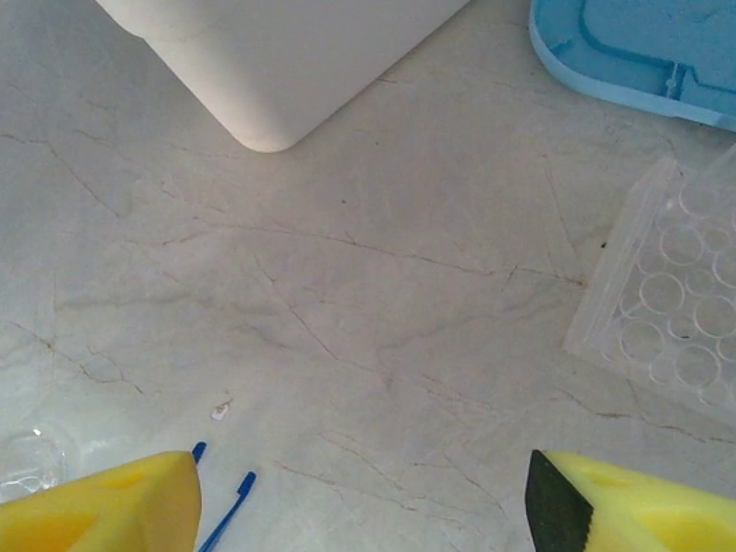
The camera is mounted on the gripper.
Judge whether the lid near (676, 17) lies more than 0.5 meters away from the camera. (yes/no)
No
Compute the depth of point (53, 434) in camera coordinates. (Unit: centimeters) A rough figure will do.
Close to 23 centimeters.
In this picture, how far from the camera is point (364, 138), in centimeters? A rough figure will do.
25 centimeters.
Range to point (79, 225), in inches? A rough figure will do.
Roughly 10 inches.
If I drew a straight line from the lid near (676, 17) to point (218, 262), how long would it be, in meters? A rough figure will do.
0.23 meters or so.
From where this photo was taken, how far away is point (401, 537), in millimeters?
I'd say 210 millimeters.
